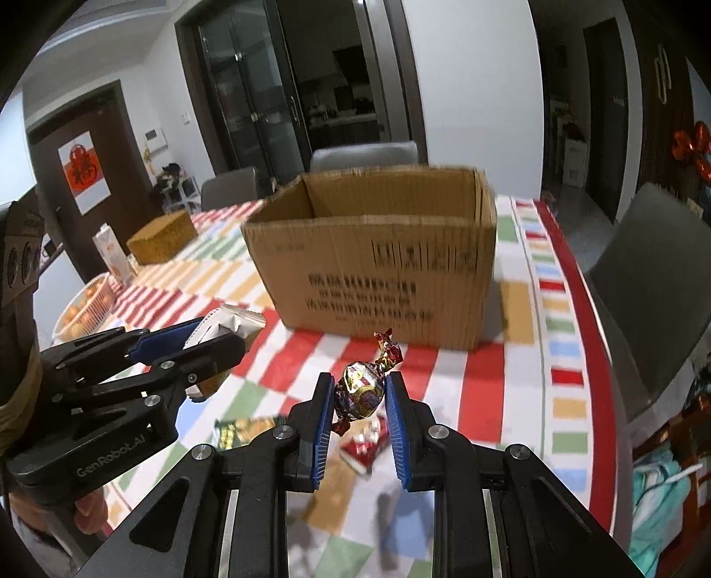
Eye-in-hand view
Guess how far point (281, 133) is from the lens. Reply in plain English. Point (281, 133) lies at roughly 1470 millimetres from the camera.
Guess how far point (416, 302) is from the lens. Reply in plain English. Point (416, 302) lies at roughly 236 millimetres from the camera.
Guess how far point (389, 279) is from the lens. Reply in plain English. Point (389, 279) lies at roughly 227 millimetres from the camera.
Guess how far point (573, 164) is from the lens. Reply in plain English. Point (573, 164) lies at roughly 2132 millimetres from the camera.
Guess how far point (450, 454) is from the lens. Reply in plain English. Point (450, 454) lies at roughly 67 millimetres from the camera.
Guess how far point (570, 310) is from the lens. Reply in plain English. Point (570, 310) lies at roughly 273 millimetres from the camera.
How far does the camera sit from point (265, 527)? Reply in plain English. The picture puts point (265, 527) at a depth of 42 millimetres.
